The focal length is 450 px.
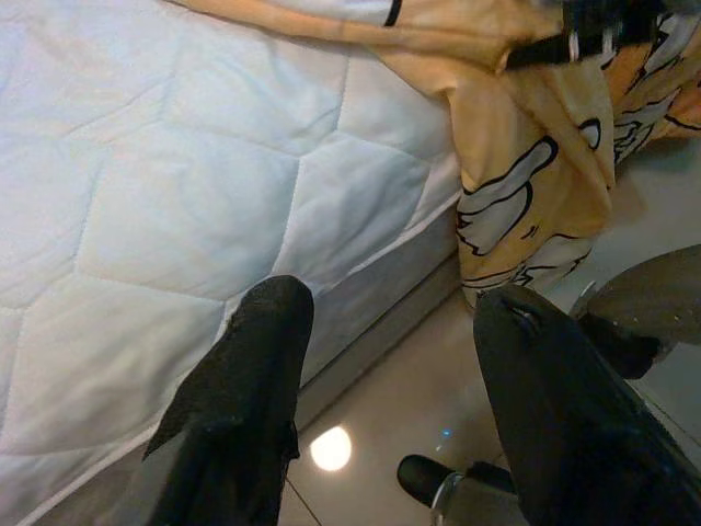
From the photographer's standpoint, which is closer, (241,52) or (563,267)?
(241,52)

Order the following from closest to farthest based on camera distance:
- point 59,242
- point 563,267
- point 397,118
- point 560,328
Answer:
point 560,328, point 59,242, point 397,118, point 563,267

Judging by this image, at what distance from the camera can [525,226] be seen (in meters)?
0.48

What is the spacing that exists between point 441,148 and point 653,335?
0.31m

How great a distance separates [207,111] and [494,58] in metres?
0.19

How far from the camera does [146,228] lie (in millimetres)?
271

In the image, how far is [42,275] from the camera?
261 millimetres

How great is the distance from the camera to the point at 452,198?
1.244ft

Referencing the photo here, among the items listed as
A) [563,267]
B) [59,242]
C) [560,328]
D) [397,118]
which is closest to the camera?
[560,328]

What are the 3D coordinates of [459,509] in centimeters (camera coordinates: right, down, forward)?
(10.1, 24.0, 44.1)

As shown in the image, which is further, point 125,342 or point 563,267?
point 563,267

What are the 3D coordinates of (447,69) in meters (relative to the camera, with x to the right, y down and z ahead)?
(0.059, -0.127, 0.291)

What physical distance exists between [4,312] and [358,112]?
0.25 metres

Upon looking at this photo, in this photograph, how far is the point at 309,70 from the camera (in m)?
0.30

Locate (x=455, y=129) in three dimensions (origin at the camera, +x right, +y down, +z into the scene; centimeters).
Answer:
(7.3, -9.9, 33.0)

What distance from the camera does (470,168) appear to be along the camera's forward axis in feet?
1.16

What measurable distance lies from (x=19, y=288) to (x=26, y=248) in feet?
0.08

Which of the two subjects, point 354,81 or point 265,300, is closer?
point 265,300

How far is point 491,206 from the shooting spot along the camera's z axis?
404mm

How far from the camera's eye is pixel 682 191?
888mm

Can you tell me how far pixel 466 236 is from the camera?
46.6 centimetres

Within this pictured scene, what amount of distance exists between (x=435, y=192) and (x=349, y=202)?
86mm

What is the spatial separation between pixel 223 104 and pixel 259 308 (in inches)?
9.61
